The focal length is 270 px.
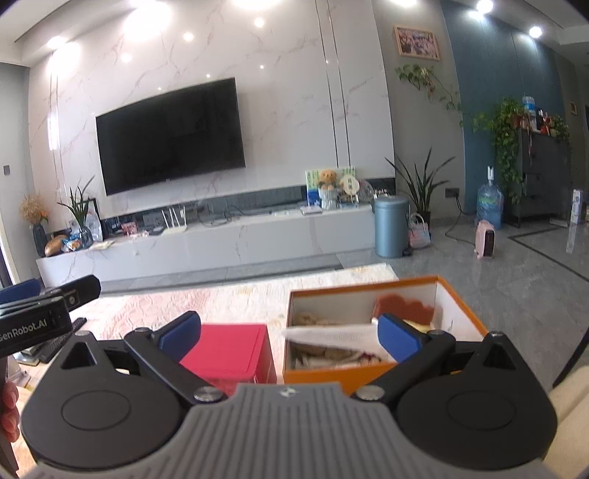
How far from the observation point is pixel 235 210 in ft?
6.923

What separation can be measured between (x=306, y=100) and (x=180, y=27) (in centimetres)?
123.2

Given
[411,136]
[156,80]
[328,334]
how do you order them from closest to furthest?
[328,334], [156,80], [411,136]

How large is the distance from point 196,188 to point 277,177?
0.637m

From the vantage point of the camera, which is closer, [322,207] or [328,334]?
[328,334]

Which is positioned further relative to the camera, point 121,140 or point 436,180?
point 436,180

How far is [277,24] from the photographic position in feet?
5.252

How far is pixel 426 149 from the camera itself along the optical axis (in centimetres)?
203.0

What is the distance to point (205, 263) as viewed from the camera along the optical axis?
76.75 inches

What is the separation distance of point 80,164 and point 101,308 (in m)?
1.928

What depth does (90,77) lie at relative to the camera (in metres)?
1.549

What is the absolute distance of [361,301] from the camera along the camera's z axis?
0.490 meters

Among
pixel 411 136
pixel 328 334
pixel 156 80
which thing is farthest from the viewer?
pixel 411 136

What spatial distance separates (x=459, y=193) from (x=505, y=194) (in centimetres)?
53.5

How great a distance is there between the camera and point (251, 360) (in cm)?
32.8

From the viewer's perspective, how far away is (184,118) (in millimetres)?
1727

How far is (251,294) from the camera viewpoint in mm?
732

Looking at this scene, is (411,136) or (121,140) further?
(411,136)

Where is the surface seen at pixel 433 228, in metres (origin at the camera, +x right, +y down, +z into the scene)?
(1.248, -0.166, 2.221)

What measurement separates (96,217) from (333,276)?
88.13 inches

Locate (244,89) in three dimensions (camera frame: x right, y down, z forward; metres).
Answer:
(-0.366, -1.173, 1.778)

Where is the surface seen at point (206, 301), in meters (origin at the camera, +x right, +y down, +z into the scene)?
(-0.238, 0.146, 0.719)

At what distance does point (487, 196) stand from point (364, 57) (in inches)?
62.29
